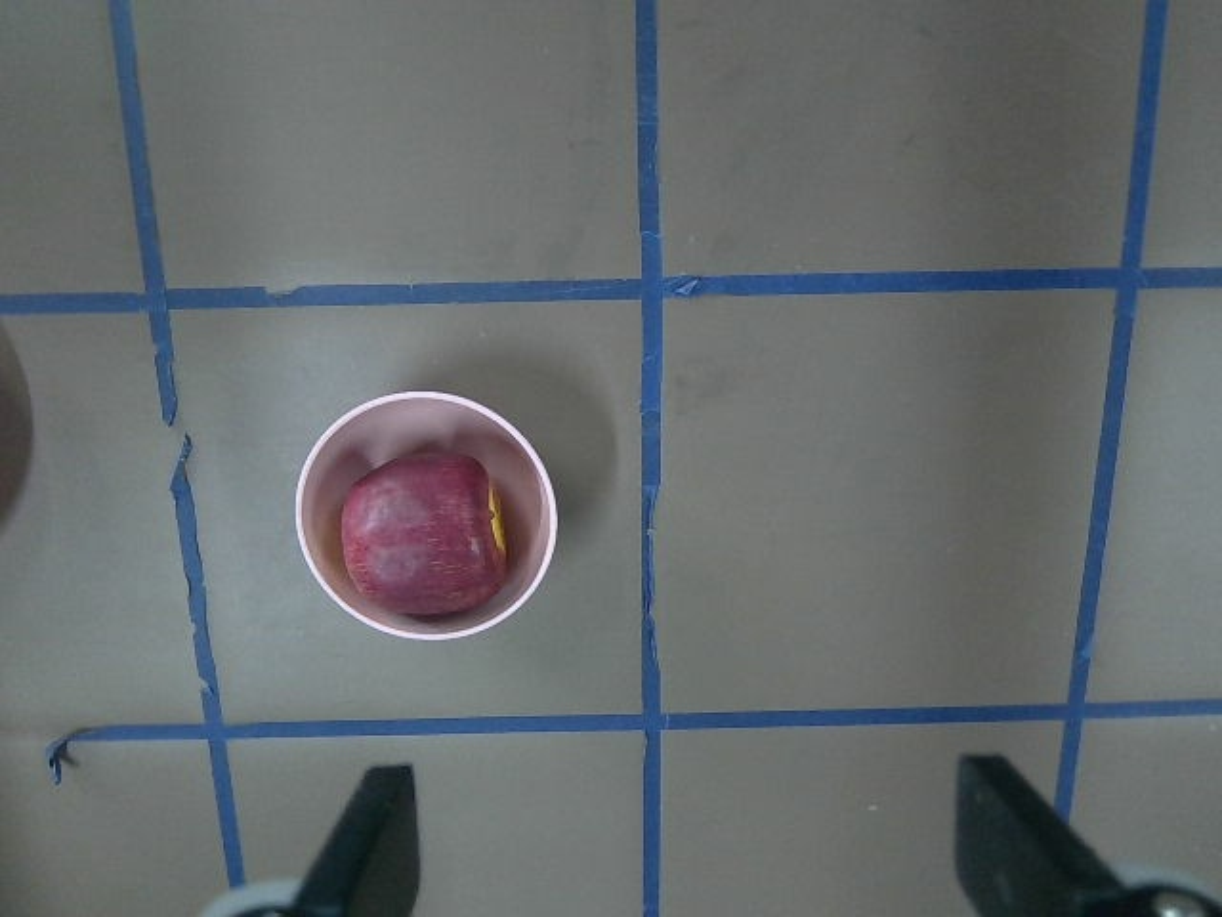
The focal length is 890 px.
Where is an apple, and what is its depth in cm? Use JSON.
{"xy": [422, 533], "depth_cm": 38.9}
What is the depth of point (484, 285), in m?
0.433
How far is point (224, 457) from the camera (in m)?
0.454
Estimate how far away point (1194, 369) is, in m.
0.445
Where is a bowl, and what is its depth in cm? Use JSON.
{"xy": [388, 428], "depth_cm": 43.3}
